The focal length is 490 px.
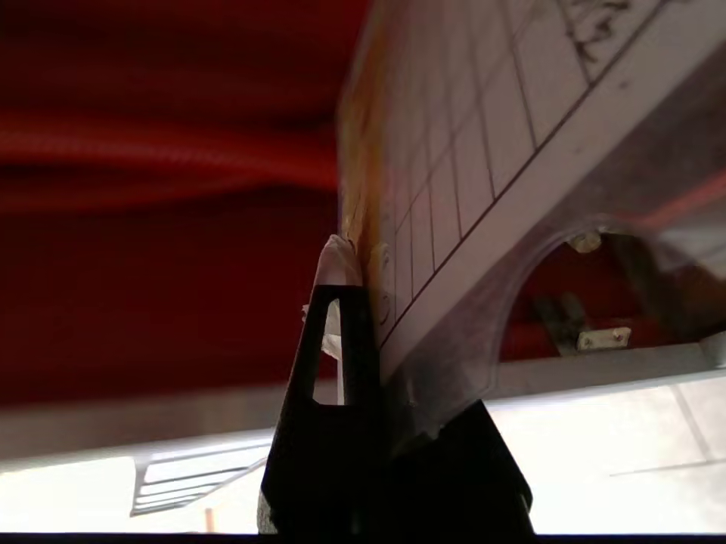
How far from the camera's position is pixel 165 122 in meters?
0.187

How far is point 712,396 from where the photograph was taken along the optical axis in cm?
128.8

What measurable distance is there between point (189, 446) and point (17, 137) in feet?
0.428

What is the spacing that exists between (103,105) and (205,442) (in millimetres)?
138

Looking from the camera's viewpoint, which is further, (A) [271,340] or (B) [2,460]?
(A) [271,340]

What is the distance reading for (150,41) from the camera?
181mm

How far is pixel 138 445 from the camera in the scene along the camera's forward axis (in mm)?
176

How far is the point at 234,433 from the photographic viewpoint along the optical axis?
0.628 feet

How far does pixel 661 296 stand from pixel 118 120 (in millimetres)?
363

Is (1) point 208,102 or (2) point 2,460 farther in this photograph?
(1) point 208,102

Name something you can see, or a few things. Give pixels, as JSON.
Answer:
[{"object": "inspection card", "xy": [479, 152]}]

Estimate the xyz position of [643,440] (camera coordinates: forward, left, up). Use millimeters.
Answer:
(1458, -802, -485)

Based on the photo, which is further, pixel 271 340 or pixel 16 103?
pixel 271 340

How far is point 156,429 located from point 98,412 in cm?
2.3

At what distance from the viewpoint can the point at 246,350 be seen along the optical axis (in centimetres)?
23.5

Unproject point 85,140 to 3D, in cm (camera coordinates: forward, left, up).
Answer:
(17.4, 10.4, 4.9)

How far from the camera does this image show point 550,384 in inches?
10.81

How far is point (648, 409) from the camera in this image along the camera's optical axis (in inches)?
56.52
